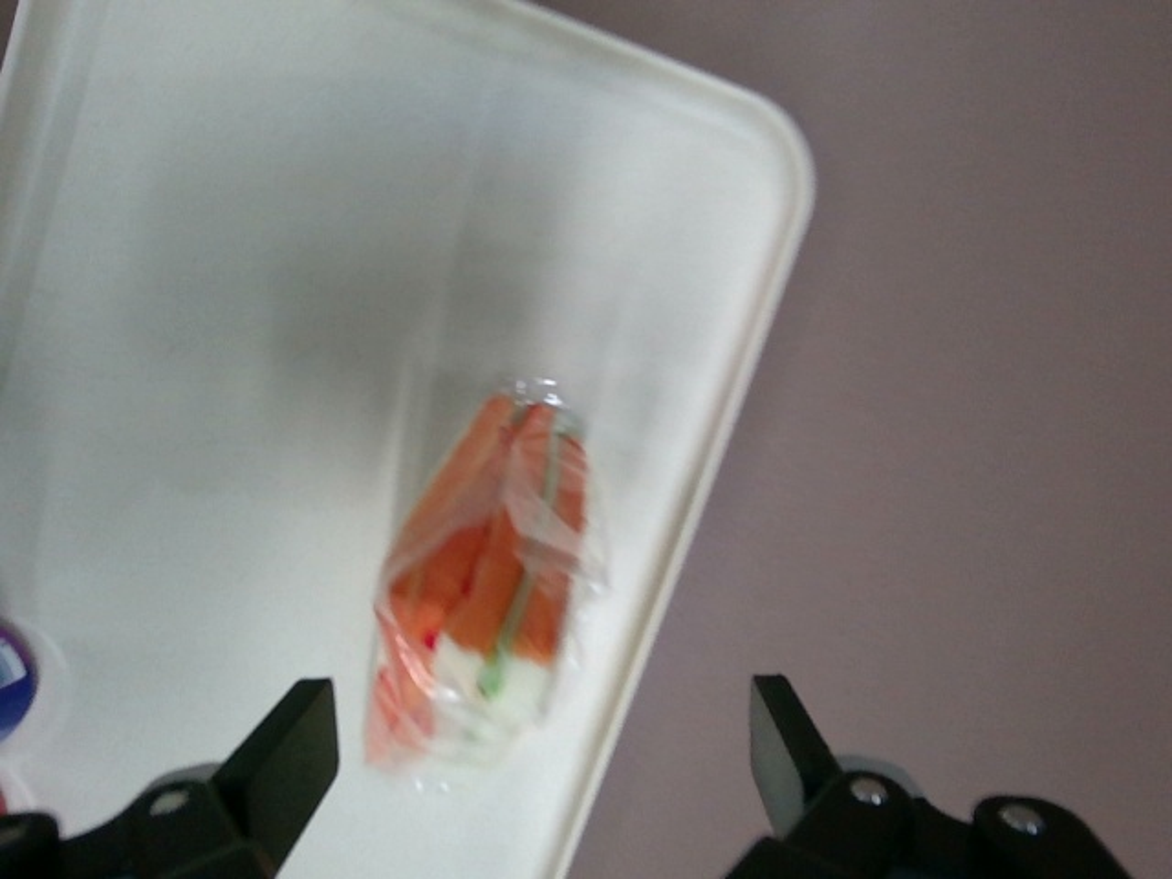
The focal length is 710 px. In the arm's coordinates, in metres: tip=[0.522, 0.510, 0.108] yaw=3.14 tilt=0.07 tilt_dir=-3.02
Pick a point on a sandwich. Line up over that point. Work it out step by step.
Sandwich: pixel (493, 586)
Where the gripper would land: (549, 610)
Error right in the image ~ -0.014 m
Error up in the image ~ 0.009 m
Image right, in the arm's axes = (cos(yaw), sin(yaw)) = (cos(3.14), sin(3.14)) = (-1.000, 0.002)
Image up, in the arm's axes = (-sin(yaw), cos(yaw)) = (-0.002, -1.000)
Move = error right * image right + error up * image up = -0.014 * (-1.000, 0.002) + 0.009 * (-0.002, -1.000) = (0.014, -0.009) m
Target = tip + move = (0.522, 0.510) + (0.014, -0.009) = (0.536, 0.501) m
Length of the move = sqrt(0.014**2 + (-0.009)**2) = 0.017 m
Lined up before the move (within 0.02 m)? 0.017 < 0.02, so yes
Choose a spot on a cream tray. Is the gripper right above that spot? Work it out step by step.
Cream tray: pixel (220, 275)
Where the gripper would land: (549, 610)
Error right in the image ~ -0.112 m
Error up in the image ~ 0.103 m
Image right, in the arm's axes = (cos(yaw), sin(yaw)) = (cos(3.14), sin(3.14)) = (-1.000, 0.002)
Image up, in the arm's axes = (-sin(yaw), cos(yaw)) = (-0.002, -1.000)
Move = error right * image right + error up * image up = -0.112 * (-1.000, 0.002) + 0.103 * (-0.002, -1.000) = (0.112, -0.103) m
Target = tip + move = (0.522, 0.510) + (0.112, -0.103) = (0.634, 0.407) m
Length of the move = sqrt(0.112**2 + (-0.103)**2) = 0.152 m
Lined up (within 0.02 m)? 0.152 >= 0.02, so no
